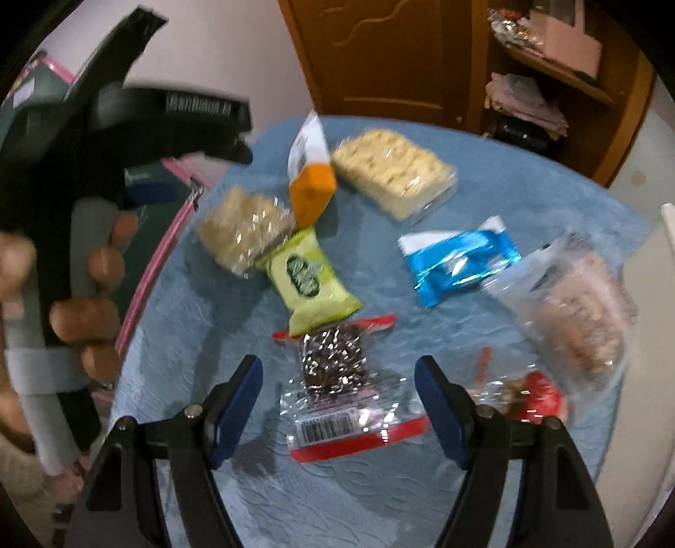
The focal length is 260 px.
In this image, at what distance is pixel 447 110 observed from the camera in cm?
96.9

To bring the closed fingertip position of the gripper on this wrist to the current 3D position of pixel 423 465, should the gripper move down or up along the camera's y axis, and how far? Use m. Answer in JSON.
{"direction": "down", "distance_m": 0.065}

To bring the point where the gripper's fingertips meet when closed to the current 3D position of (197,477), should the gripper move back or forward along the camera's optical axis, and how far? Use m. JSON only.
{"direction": "back", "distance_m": 0.084}

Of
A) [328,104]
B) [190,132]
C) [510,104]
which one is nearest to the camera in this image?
[190,132]

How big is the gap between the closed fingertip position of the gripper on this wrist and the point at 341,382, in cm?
2.2

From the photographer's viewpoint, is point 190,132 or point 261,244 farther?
point 261,244

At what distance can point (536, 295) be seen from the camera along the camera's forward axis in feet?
0.394

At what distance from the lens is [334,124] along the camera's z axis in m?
0.255

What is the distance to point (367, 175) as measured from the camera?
0.174 m

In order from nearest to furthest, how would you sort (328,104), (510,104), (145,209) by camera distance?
(145,209) → (510,104) → (328,104)

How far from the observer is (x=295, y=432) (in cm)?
14.1

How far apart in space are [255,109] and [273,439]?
1193mm

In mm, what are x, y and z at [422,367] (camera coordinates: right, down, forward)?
(34, 32, 98)

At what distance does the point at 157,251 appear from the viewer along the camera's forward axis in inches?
17.41

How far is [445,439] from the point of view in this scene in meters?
0.067

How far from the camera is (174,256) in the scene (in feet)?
0.738

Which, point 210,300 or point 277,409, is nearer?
point 277,409

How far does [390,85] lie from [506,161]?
3.872 feet

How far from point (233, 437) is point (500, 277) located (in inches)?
6.37

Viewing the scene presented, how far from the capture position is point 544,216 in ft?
0.527

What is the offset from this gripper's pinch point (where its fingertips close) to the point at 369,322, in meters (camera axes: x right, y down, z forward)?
(0.018, -0.017, 0.029)

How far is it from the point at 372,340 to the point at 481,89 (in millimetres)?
1266

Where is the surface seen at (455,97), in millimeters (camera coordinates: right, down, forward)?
(555, -916, 878)

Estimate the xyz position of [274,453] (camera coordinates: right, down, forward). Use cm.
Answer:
(-4.1, 10.4, 13.8)

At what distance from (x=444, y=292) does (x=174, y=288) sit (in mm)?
226

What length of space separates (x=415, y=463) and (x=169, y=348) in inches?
8.09

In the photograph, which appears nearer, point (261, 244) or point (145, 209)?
point (261, 244)
